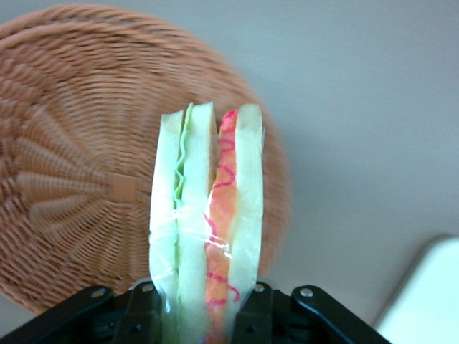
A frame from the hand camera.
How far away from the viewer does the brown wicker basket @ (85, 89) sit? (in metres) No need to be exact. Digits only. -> 0.24
